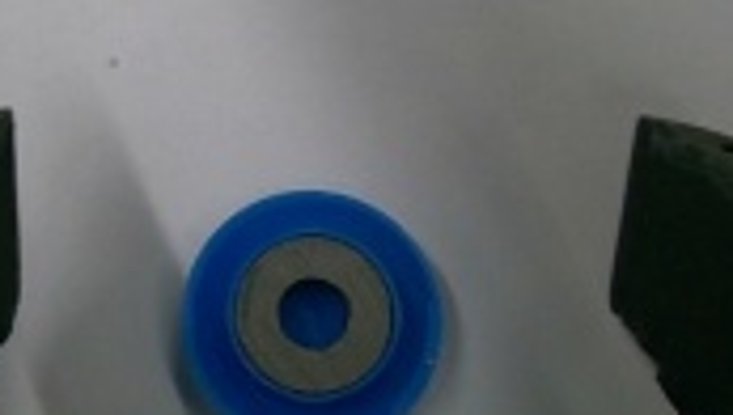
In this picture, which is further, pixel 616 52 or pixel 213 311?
pixel 616 52

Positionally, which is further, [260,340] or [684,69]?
[684,69]

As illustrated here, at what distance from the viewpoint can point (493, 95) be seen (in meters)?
0.12

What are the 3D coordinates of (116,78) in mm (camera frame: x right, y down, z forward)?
(-33, -17, 117)

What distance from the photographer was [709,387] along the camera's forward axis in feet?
0.28

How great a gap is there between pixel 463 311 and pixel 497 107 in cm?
2.7

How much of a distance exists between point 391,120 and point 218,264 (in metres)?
0.03

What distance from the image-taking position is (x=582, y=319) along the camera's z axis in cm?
11.6

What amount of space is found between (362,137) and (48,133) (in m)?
0.04

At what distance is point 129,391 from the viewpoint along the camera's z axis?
4.23 inches

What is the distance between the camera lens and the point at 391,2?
0.407ft

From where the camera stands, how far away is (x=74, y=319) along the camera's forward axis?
10.9 cm

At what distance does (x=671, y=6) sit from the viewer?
0.420 feet

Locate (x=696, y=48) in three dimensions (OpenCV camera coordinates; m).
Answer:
(0.043, -0.021, 0.127)

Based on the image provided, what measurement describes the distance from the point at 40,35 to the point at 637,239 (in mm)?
77

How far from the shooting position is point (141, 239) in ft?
0.37
